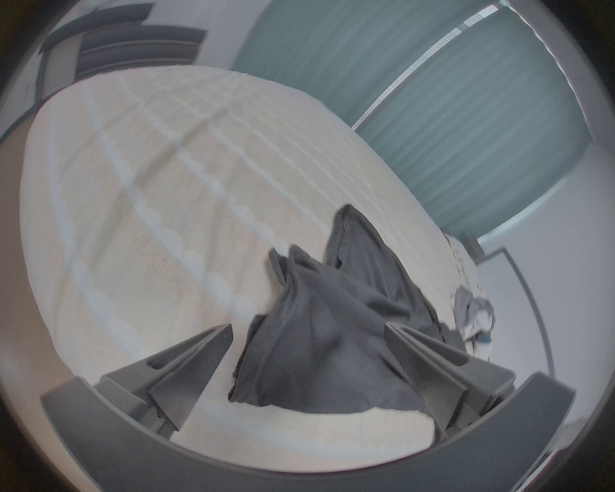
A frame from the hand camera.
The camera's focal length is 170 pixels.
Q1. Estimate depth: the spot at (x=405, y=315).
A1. 23.7 cm

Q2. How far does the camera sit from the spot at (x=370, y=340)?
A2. 17.1 cm

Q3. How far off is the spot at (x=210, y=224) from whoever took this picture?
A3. 14.5 cm

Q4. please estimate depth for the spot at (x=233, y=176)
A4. 18.7 cm

